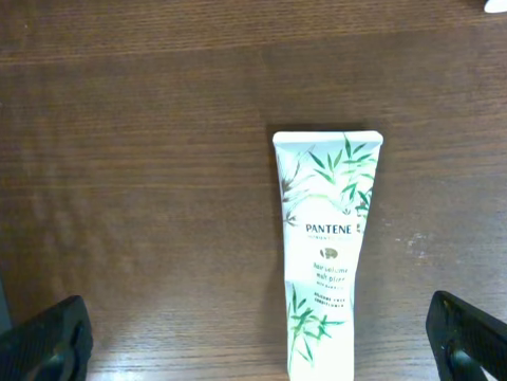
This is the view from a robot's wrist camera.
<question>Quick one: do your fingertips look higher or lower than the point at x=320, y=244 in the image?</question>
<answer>lower</answer>
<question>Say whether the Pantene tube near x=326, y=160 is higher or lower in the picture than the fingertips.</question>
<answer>higher</answer>
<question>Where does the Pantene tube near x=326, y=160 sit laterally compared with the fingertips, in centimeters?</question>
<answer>right by 4.6 cm</answer>
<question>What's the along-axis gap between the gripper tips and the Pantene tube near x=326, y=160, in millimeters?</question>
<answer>153 mm</answer>
